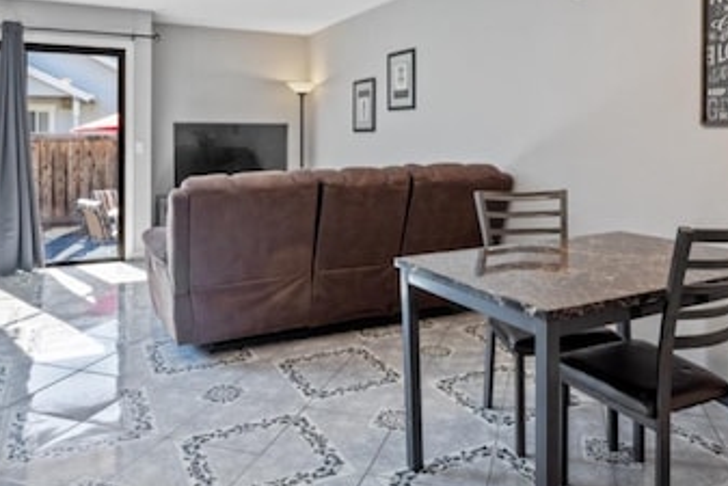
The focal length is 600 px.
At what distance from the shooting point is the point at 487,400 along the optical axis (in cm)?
265

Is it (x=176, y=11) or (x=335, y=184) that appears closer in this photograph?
(x=335, y=184)

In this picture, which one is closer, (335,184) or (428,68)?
(335,184)

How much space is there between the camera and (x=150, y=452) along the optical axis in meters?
2.35

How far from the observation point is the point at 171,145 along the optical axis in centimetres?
613

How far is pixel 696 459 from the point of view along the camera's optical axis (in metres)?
2.25

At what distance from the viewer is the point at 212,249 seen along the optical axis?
3.16m

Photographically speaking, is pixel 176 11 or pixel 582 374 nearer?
pixel 582 374

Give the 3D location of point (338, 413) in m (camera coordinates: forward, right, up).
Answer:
(2.64, -0.10, -0.70)

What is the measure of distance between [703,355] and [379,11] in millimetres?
3805

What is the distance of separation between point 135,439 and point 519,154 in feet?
8.70

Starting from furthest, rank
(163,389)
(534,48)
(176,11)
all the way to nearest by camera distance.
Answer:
1. (176,11)
2. (534,48)
3. (163,389)

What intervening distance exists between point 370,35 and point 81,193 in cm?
331

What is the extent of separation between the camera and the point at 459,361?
318 centimetres

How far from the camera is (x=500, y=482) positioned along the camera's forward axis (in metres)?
2.13

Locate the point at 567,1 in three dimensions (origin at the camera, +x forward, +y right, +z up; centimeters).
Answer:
(324, 118, 140)

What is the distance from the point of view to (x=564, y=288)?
5.59 feet

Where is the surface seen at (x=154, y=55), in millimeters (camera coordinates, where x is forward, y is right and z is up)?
(5866, -2109, 1919)

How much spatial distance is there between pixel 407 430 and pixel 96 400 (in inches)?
57.2

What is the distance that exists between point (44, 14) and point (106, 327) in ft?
10.1

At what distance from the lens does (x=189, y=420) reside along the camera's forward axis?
2.61m

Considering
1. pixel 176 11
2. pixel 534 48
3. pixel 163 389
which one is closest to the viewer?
pixel 163 389

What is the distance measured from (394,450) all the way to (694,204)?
1741 millimetres
